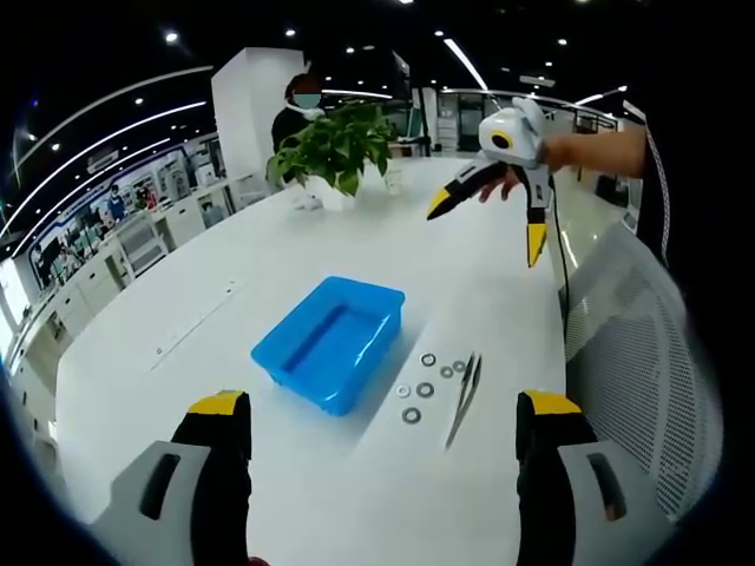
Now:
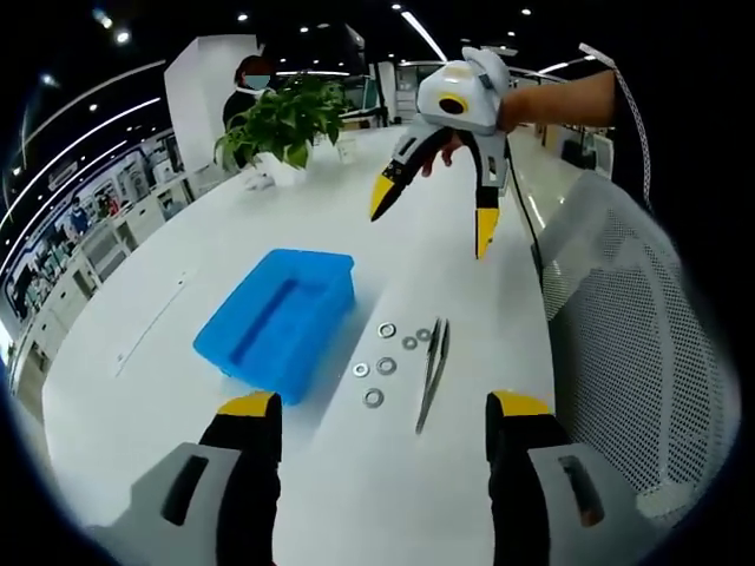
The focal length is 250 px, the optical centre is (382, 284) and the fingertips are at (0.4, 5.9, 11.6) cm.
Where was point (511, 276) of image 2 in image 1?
[541, 315]
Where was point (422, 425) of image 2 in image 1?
[452, 441]
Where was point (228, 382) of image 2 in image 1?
[278, 390]
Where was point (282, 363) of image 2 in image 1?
[332, 379]
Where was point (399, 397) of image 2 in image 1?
[434, 417]
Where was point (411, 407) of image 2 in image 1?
[443, 426]
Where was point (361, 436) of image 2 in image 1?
[398, 449]
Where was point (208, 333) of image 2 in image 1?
[266, 345]
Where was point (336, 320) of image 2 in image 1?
[384, 347]
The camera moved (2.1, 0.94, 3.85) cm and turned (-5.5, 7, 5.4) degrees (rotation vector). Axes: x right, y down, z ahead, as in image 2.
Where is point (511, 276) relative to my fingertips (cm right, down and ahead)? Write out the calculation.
Match in image 1: (541, 315)
Lens distortion: too large to triangulate
Depth by eye ≈ 29.7 cm
Right of the camera ≈ 17.0 cm
Down from the camera ≈ -1.1 cm
Offset = (right, down, depth) - fingertips = (17.0, -1.1, 29.7) - (0.4, 5.9, 11.6) = (16.6, -7.0, 18.1) cm
Between the fingers? no
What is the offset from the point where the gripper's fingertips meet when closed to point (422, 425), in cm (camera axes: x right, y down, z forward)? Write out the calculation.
Match in image 1: (452, 441)
Lens distortion: too large to triangulate
Depth by eye ≈ 18.0 cm
Right of the camera ≈ 3.3 cm
Down from the camera ≈ 11.6 cm
Offset = (right, down, depth) - fingertips = (3.3, 11.6, 18.0) - (0.4, 5.9, 11.6) = (2.9, 5.7, 6.4) cm
Between the fingers? no
